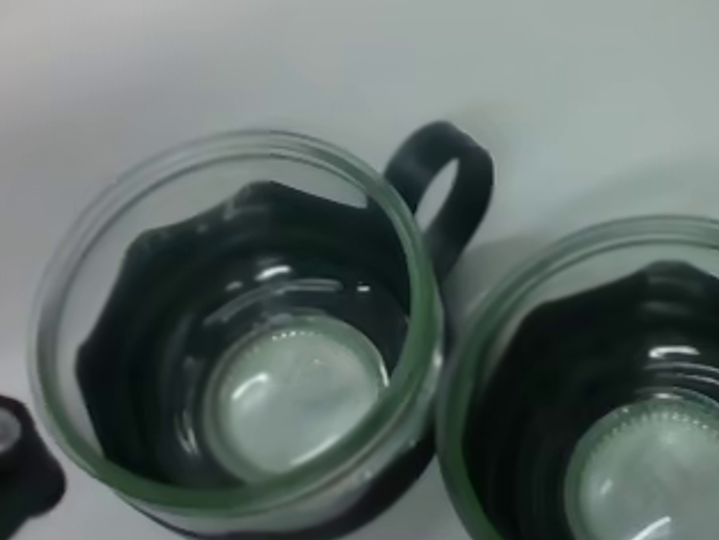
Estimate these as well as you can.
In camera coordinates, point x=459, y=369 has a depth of 238 mm.
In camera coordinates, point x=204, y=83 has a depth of 332 mm.
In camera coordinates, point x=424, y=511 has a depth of 274 mm.
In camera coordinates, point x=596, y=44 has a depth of 311 mm.
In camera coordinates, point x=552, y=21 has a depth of 317 mm.
